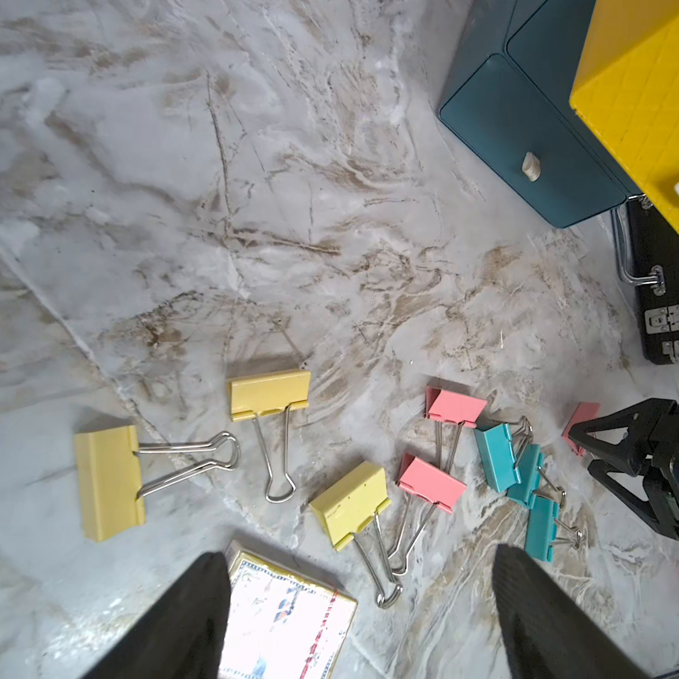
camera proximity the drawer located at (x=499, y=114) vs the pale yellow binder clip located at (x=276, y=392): The pale yellow binder clip
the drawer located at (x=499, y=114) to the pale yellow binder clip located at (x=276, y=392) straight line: 11.5 inches
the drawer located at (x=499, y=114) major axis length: 7.1 inches
